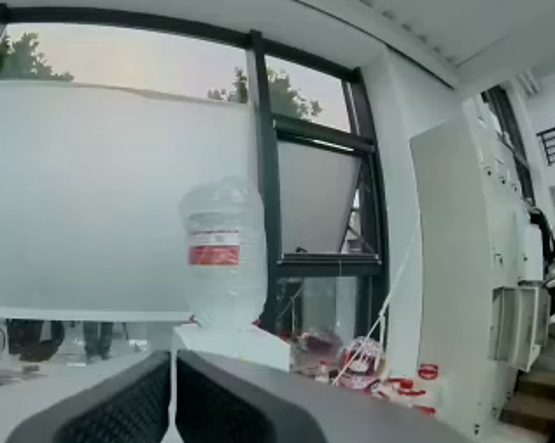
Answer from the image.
Is point <172, 13> at less than 2 feet from the camera? Return a boolean.

false

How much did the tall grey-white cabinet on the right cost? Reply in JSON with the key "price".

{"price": "can't tell from the photo"}

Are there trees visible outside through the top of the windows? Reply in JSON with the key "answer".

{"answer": "yes"}

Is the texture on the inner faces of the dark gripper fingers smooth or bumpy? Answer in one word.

Bumpy

